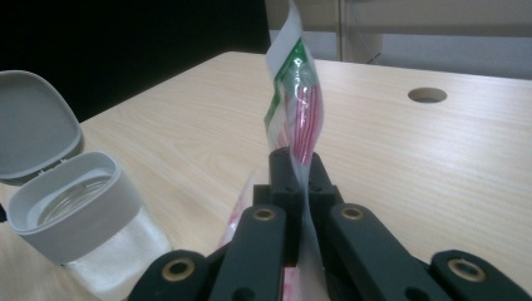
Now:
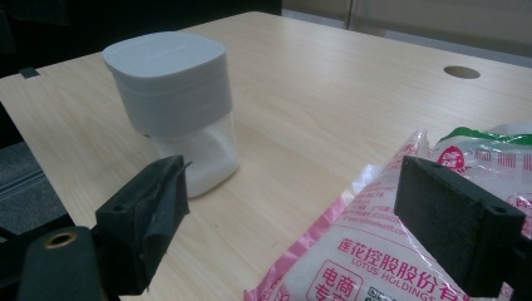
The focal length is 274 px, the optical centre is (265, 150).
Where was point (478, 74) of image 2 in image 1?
[445, 95]
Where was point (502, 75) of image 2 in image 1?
[470, 93]
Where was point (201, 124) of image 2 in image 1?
[96, 243]
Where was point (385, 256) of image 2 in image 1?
out of view
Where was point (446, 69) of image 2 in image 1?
[410, 94]
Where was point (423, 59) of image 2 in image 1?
[387, 85]
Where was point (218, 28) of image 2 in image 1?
[189, 78]
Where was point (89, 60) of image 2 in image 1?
hidden
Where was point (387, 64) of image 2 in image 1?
[348, 97]
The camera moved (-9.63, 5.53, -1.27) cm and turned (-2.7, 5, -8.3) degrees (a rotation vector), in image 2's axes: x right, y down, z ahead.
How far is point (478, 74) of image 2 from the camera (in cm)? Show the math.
Same point in image 1: (445, 95)
Lens distortion: small
With the camera's turn undone = (445, 95) rotated by (2.7, -5, 8.3) degrees = (420, 109)
Parallax in x = 420 - 478 = -58 px
Pixels from centre = 420 - 265 = 155 px
Depth = (focal length · move right - pixels from centre · move ahead) / parallax = (274 · (-9.63) - 155 · (-1.27)) / (-58) = (-2638.62 - (-196.85)) / (-58) = -2441.77 / (-58) = 42.1 cm
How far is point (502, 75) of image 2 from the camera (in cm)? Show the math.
Same point in image 1: (470, 93)
Lens distortion: small
With the camera's turn undone = (470, 93) rotated by (2.7, -5, 8.3) degrees = (443, 110)
Parallax in x = 443 - 502 = -59 px
Pixels from centre = 443 - 265 = 178 px
Depth = (focal length · move right - pixels from centre · move ahead) / parallax = (274 · (-9.63) - 178 · (-1.27)) / (-59) = (-2638.62 - (-226.06)) / (-59) = -2412.56 / (-59) = 40.9 cm
